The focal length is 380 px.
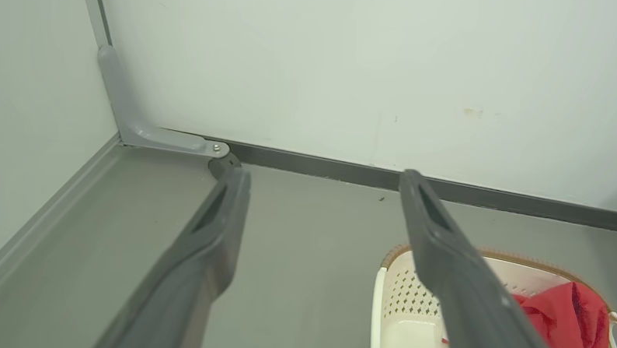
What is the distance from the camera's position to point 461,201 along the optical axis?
760 millimetres

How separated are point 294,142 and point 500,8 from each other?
1.402 feet

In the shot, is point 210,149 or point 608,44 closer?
point 608,44

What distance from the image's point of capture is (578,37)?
529mm

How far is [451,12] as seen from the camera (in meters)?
0.548

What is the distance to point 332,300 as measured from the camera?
1.934 ft

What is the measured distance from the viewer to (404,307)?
560 millimetres

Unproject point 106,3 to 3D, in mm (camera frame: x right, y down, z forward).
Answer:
(-350, -296, 652)

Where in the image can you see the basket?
[391,322]

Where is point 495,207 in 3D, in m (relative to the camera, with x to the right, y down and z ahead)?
(0.381, 0.068, 0.752)

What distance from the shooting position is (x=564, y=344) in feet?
1.371

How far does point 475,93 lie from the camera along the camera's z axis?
24.36 inches

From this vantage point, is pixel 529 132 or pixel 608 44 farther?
pixel 529 132

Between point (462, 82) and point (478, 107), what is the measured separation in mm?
57

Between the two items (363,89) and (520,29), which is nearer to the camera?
(520,29)

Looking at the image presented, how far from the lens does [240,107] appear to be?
0.738 meters

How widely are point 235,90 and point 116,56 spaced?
213 millimetres

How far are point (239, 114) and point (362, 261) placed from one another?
0.365m
